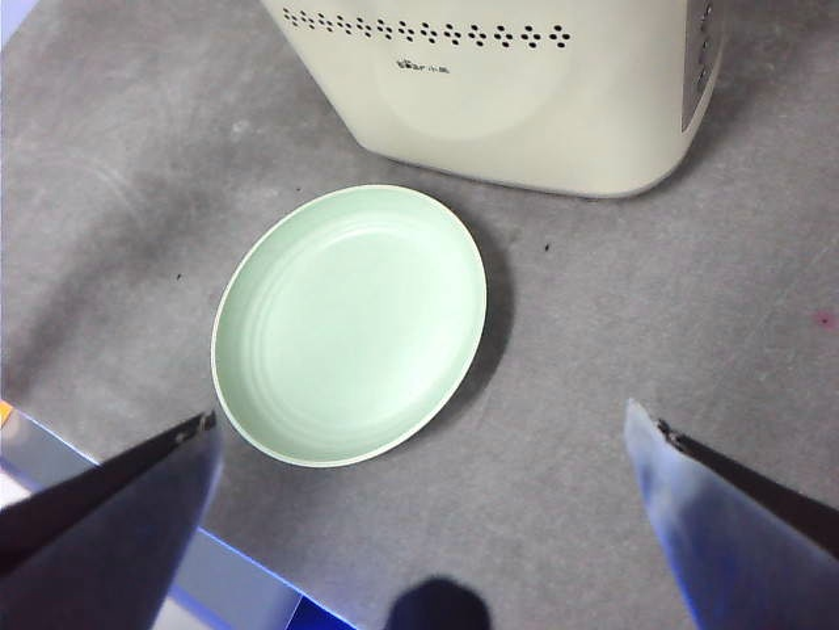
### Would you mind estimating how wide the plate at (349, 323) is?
about 0.200 metres

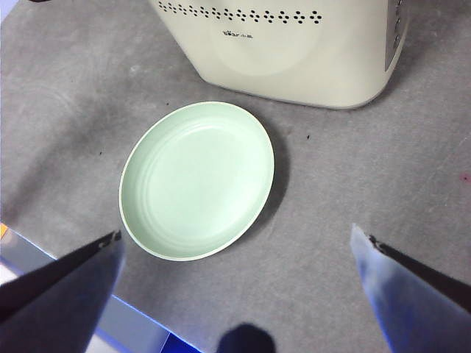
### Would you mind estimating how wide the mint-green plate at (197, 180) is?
about 0.200 metres

